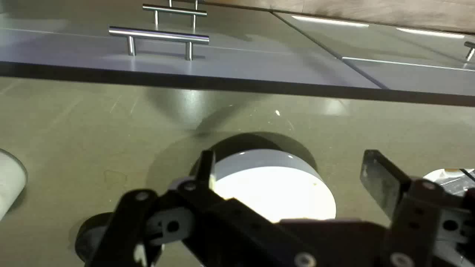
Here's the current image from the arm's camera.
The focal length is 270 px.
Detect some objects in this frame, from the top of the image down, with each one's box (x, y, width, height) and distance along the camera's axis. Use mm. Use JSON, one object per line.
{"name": "grey drawer cabinet", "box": [0, 0, 379, 88], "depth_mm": 503}
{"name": "white cylinder", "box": [0, 149, 27, 71], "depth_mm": 281}
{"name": "white round container", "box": [214, 149, 122, 73], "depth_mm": 273}

